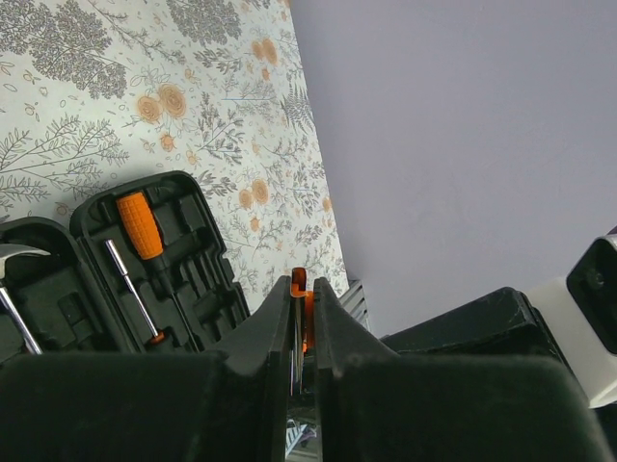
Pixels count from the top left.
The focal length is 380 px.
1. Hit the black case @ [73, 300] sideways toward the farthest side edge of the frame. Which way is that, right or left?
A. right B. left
A
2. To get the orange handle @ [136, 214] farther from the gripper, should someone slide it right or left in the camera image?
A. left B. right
A
